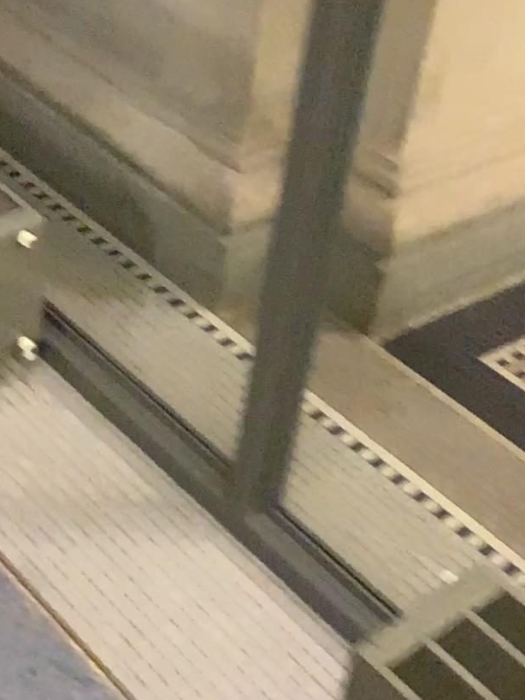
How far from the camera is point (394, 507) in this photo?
6.34ft

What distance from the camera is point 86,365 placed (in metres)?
1.94

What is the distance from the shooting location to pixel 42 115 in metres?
2.49

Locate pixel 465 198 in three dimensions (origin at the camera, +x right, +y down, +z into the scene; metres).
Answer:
(0.34, -0.25, 2.25)

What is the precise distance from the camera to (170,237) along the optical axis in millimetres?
2305

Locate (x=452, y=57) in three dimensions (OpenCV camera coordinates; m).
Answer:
(0.29, -0.45, 2.09)

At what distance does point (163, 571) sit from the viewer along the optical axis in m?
1.74

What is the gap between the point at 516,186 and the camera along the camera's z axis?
2.32 metres

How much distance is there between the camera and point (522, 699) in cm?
127

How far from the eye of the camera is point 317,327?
1.62 m

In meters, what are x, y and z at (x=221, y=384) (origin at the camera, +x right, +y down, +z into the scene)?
(-0.06, 0.05, 2.08)

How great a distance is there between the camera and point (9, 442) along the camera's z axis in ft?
6.24
